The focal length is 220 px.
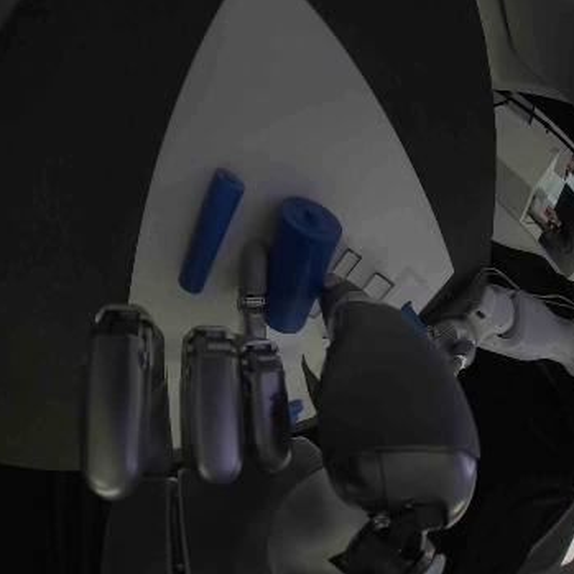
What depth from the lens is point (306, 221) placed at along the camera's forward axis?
10.8cm

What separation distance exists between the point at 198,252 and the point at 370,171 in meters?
0.111

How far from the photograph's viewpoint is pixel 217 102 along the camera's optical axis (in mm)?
77

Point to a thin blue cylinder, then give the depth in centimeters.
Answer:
(209, 229), 9.1 centimeters

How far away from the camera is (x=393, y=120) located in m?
0.116

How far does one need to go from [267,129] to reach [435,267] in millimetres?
267

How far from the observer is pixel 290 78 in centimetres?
8.2

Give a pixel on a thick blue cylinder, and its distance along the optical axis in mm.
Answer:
(296,259), 108 mm

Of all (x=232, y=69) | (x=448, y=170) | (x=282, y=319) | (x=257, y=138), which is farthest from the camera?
(x=448, y=170)

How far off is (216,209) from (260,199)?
30 mm

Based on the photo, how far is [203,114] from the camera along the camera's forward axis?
0.077 meters

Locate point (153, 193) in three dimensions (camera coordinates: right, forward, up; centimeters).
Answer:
(-5.8, 8.5, 3.4)

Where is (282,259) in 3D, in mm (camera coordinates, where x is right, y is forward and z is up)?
(-2, 111, 11)

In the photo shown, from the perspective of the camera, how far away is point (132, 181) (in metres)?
0.079

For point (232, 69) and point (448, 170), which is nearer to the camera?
point (232, 69)

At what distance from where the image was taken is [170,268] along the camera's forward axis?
0.109 metres

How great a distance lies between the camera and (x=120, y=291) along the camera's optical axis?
0.104 metres

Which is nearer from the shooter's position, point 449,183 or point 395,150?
point 395,150
